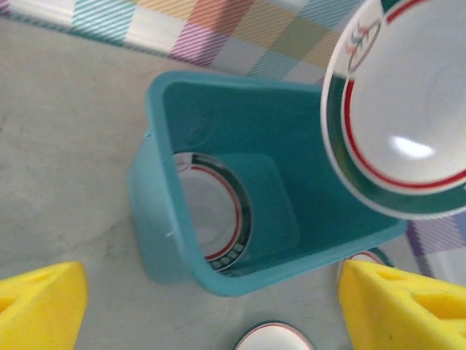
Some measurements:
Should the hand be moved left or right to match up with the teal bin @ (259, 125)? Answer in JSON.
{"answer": "right"}
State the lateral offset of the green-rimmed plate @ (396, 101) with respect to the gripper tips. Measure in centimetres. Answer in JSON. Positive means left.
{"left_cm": -13.7}
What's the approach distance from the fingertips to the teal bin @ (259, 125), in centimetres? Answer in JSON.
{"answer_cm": 38.7}
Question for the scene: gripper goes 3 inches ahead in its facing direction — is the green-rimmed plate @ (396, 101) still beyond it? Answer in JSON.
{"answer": true}
